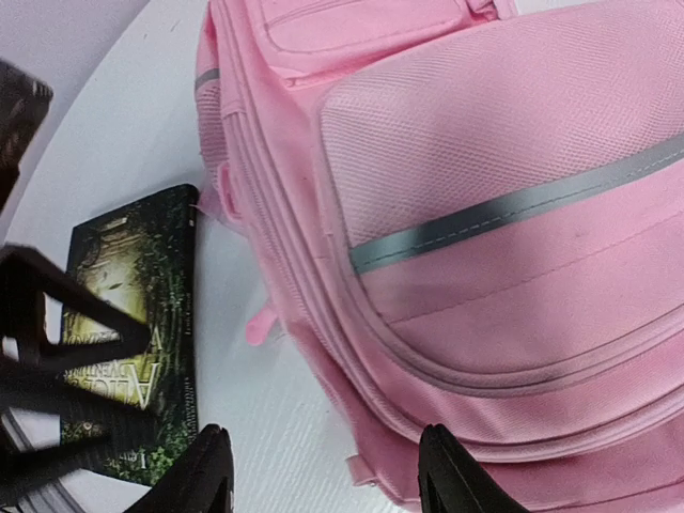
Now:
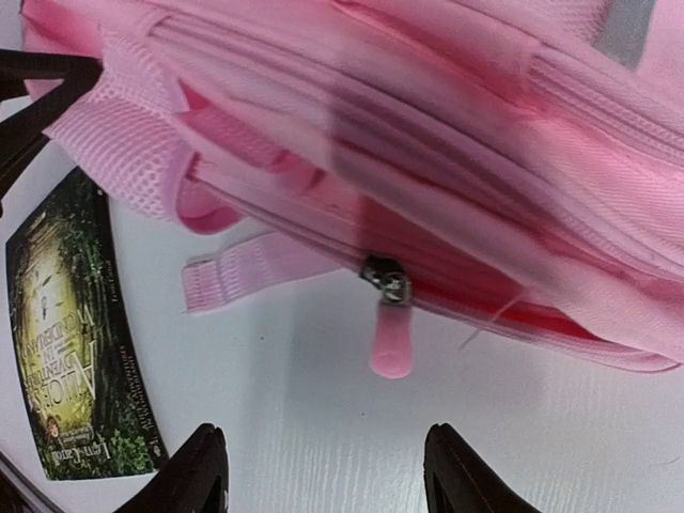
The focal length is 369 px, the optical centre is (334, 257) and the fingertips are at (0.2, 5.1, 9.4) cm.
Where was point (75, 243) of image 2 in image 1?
[156, 264]
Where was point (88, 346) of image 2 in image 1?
[150, 366]
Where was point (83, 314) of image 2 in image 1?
[152, 335]
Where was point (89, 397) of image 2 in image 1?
[137, 409]
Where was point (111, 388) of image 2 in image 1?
[166, 411]
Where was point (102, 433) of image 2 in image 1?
[143, 445]
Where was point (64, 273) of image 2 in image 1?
[138, 287]
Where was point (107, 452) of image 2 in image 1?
[143, 462]
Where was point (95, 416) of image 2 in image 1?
[140, 427]
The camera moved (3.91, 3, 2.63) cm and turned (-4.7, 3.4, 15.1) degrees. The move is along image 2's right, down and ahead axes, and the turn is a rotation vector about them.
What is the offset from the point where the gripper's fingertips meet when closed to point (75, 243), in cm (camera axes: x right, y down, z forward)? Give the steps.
Same point in image 1: (156, 264)
Lens distortion: too large to triangulate
Depth ≈ 21.0 cm
Right of the camera ≈ -17.8 cm
Down from the camera ≈ -1.0 cm
From the fingertips = (right, down, depth) - fingertips = (-17.8, -1.0, 21.0) - (0.2, 5.1, 9.4) = (-18.0, -6.1, 11.6) cm
Would the fingertips close on that exact spot? no
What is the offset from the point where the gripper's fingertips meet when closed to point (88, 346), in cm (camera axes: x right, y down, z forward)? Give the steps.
Same point in image 1: (150, 366)
Lens distortion: too large to triangulate
Depth ≈ 19.2 cm
Right of the camera ≈ -15.5 cm
Down from the camera ≈ 5.6 cm
From the fingertips = (right, down, depth) - fingertips = (-15.5, 5.6, 19.2) - (0.2, 5.1, 9.4) = (-15.7, 0.5, 9.8) cm
Would the fingertips close on that exact spot? no
